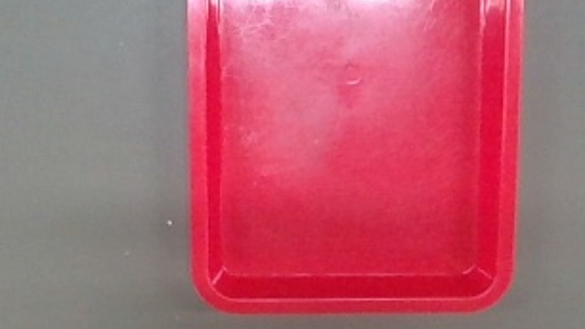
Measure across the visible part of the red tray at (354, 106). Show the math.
True size ~ 26.5 cm
Edges: (188, 105), (520, 105)
Size in the image = 520 - 188 = 332 px
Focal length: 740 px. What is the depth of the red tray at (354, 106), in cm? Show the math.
Depth = focal length * true size / size in the image = 740 * 26.5 / 332 = 59.1 cm
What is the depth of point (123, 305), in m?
0.64
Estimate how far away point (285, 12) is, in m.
0.61
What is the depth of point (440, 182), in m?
0.63
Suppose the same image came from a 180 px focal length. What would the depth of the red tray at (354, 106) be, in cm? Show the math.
Depth = focal length * true size / size in the image = 180 * 26.5 / 332 = 14.4 cm
